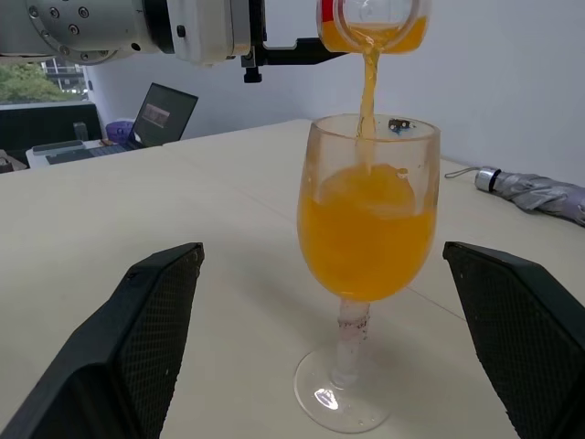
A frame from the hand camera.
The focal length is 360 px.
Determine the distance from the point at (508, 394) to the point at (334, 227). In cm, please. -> The real-world distance between the point at (508, 394) and the point at (334, 227) is approximately 9.8 centimetres.
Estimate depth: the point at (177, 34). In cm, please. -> The depth of the point at (177, 34) is 21.1 centimetres.
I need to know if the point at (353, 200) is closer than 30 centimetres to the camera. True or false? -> True.
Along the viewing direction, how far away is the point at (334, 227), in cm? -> The point at (334, 227) has a depth from the camera of 16.3 centimetres.
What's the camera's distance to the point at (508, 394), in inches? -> In camera coordinates, the point at (508, 394) has a depth of 2.9 inches.
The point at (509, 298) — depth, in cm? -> Relative to the camera, the point at (509, 298) sits at a depth of 7.4 centimetres.
